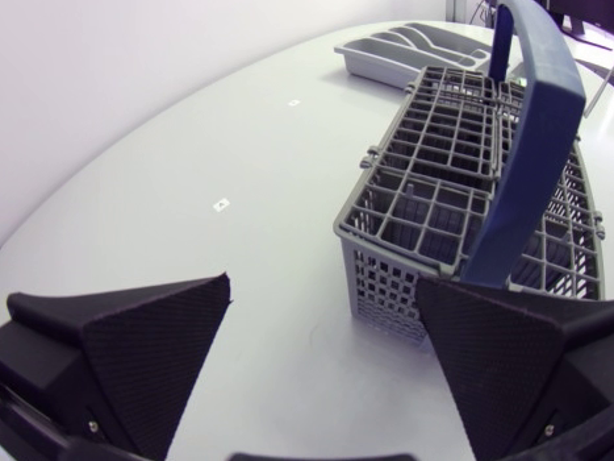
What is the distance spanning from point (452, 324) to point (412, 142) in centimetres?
12.6

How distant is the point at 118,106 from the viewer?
1.604ft

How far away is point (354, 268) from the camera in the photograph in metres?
0.165

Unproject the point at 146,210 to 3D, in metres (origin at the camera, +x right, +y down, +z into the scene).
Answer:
(-0.218, -0.024, 0.362)

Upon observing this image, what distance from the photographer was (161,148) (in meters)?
0.455

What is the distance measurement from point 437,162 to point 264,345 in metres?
0.190

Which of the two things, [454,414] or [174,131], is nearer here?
[454,414]

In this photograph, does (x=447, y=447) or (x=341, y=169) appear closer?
(x=447, y=447)

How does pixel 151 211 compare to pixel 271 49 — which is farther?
pixel 271 49

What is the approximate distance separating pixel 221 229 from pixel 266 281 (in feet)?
0.286

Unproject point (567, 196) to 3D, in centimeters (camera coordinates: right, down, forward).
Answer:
(15.1, -1.6, 12.4)

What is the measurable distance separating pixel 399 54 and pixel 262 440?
0.594 metres

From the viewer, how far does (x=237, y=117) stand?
46.6 centimetres

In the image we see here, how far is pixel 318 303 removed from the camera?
24.9 centimetres

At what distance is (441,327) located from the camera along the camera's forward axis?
8.7 cm

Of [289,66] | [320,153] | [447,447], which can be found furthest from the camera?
[289,66]

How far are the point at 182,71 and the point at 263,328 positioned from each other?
57.3 centimetres

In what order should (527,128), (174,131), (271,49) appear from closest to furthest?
1. (527,128)
2. (174,131)
3. (271,49)

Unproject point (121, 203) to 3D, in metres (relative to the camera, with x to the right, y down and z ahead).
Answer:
(-0.277, -0.035, 0.383)

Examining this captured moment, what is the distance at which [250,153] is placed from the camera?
1.295 feet

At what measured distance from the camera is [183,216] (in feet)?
1.117

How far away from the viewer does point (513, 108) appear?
0.182 meters

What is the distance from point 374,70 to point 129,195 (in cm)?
44.9
